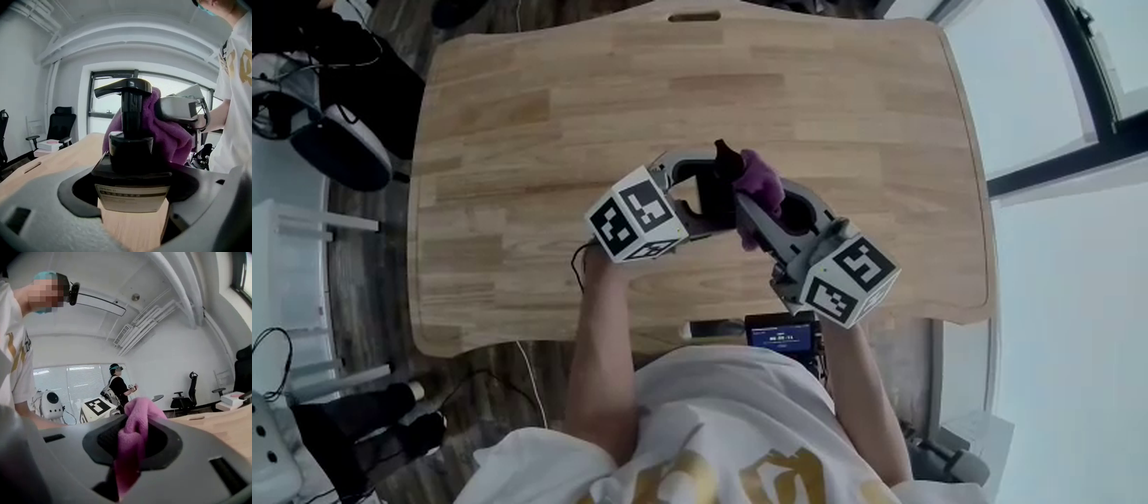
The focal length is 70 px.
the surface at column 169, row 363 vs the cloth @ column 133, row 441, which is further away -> The surface at column 169, row 363 is deeper.
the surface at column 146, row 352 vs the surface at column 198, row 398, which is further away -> The surface at column 146, row 352 is deeper.
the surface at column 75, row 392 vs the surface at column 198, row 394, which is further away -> The surface at column 75, row 392 is deeper.
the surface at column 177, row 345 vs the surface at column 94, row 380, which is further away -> The surface at column 94, row 380 is deeper.
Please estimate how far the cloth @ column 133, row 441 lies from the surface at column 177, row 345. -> roughly 2.26 metres
